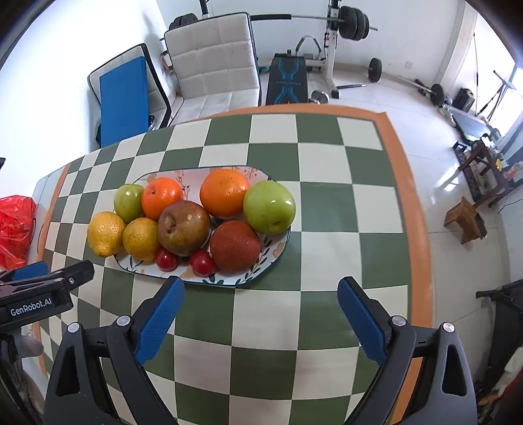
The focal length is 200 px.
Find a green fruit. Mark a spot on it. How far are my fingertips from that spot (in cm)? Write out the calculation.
Where the fingertips would meet: at (261, 277), depth ≈ 12.9 cm
Green fruit: at (269, 207), depth ≈ 19.9 cm
Ahead = object depth - fingertip depth = 19.9 - 12.9 = 7.0 cm
Right of the fingertips ≈ 0.9 cm
Down from the fingertips ≈ -5.1 cm
Distance = sqrt(ahead^2 + right^2 + down^2) = sqrt(7.0^2 + 0.9^2 + (-5.1)^2) = 8.7 cm
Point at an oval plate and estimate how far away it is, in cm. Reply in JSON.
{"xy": [189, 179], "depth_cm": 28.1}
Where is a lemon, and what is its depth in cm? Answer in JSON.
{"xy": [106, 226], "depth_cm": 20.5}
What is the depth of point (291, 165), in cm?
29.3
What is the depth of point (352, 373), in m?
0.182
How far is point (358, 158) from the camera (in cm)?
28.8
